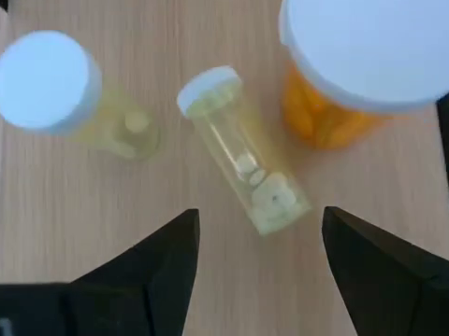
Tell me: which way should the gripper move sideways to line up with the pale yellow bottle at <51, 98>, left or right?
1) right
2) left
2
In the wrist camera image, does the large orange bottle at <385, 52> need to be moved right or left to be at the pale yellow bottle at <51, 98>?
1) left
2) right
1
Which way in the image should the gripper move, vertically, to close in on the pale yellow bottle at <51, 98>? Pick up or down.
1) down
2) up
2
